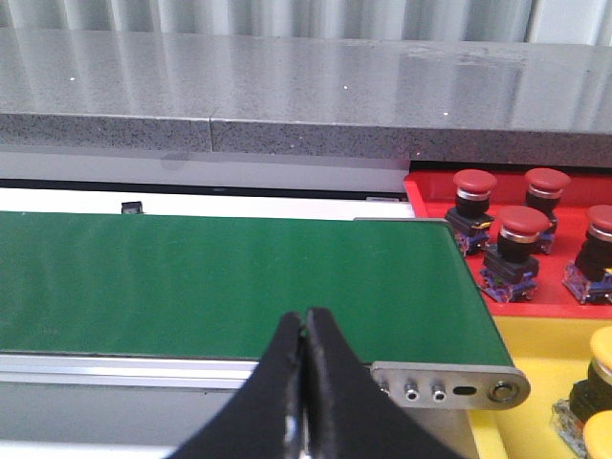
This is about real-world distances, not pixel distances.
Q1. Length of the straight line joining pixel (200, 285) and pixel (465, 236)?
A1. They're about 25.5 cm apart.

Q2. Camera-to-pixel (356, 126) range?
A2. 49.9 cm from the camera.

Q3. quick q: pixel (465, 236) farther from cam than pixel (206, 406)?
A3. Yes.

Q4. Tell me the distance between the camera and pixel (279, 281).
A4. Depth: 30.4 cm.

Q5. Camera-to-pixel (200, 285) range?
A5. It's about 29.9 cm away.

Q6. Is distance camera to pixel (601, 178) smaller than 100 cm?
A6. Yes.

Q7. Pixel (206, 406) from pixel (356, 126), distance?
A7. Close to 33.1 cm.

